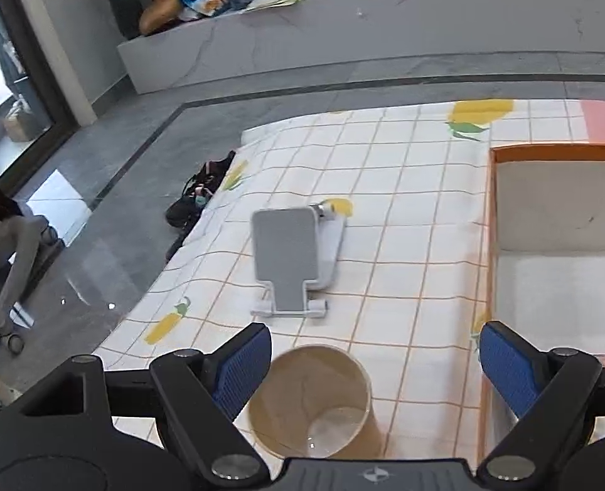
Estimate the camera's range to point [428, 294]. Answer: 375 mm.
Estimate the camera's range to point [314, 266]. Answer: 394 mm.
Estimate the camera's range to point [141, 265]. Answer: 1205 mm.
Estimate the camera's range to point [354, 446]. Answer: 230 mm.
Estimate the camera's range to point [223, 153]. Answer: 1490 mm.
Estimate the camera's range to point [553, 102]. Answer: 507 mm.
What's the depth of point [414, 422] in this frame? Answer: 302 mm.
